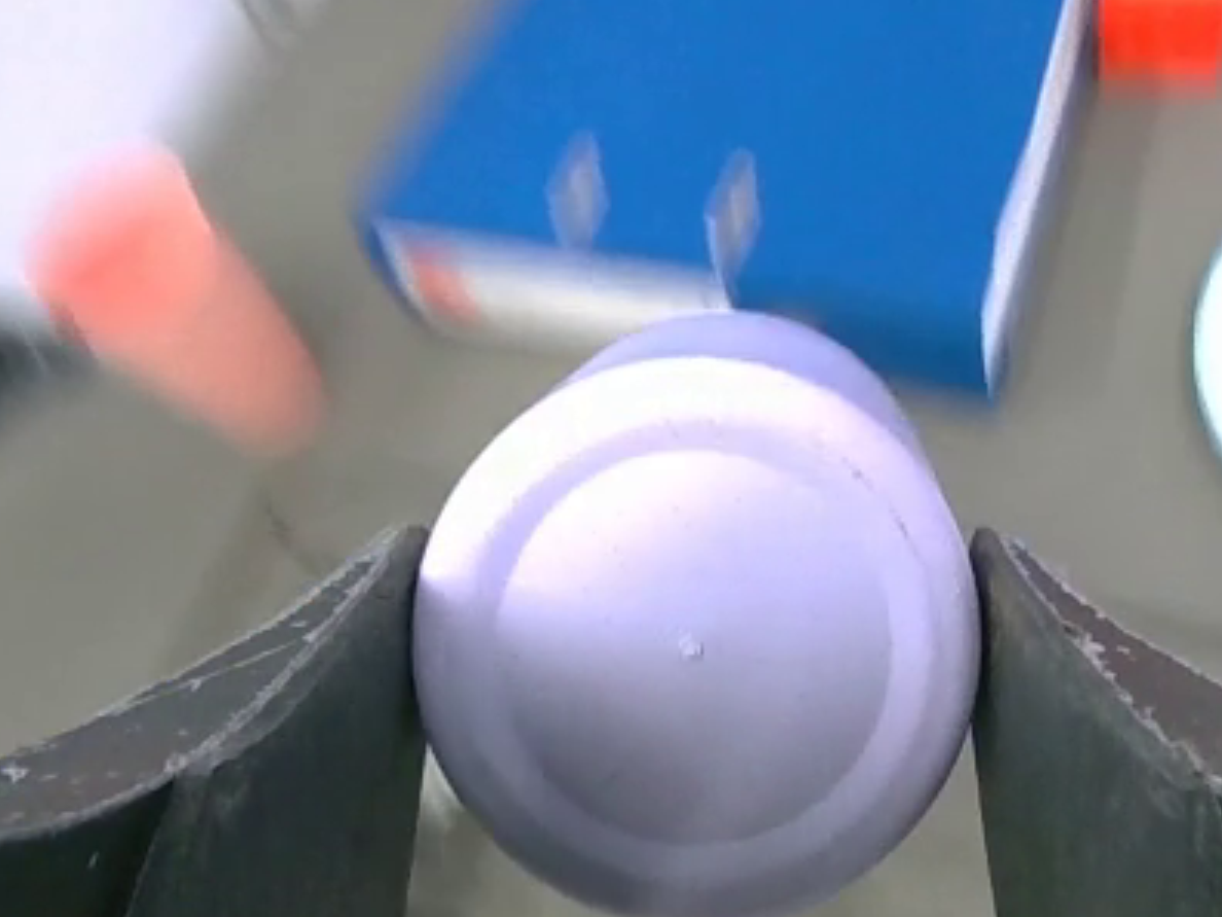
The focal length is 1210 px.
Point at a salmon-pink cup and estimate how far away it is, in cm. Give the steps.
Location: (134, 267)
Opposite edges: (80, 189), (265, 452)
Apparent size = sqrt((265 - 80)**2 + (452 - 189)**2) = 322 px
Physical size ~ 15.5 cm
Distance from the camera = focal length * physical size / apparent size = 1210 * 15.5 / 322 = 58.2 cm
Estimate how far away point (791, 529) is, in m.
0.123
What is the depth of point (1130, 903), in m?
0.086
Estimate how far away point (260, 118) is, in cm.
83.4
